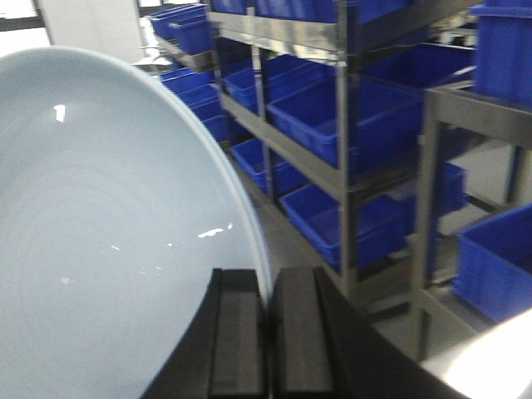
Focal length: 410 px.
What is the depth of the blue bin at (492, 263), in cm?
101.3
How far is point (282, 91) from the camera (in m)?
2.036
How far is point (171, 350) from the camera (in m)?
0.156
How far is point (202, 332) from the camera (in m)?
0.087
